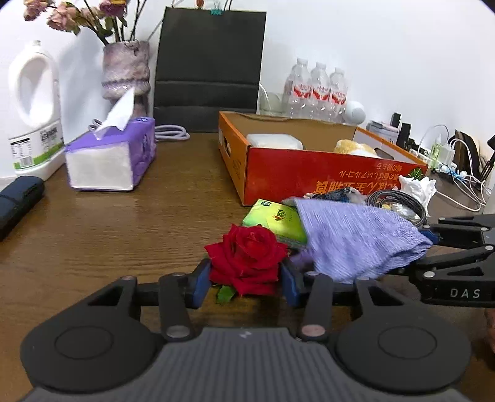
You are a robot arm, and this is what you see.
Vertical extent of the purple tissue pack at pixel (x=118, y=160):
3 inches
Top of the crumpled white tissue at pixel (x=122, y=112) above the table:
5 inches
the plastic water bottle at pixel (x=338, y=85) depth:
24 inches
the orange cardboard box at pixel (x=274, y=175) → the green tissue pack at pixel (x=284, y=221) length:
2 inches
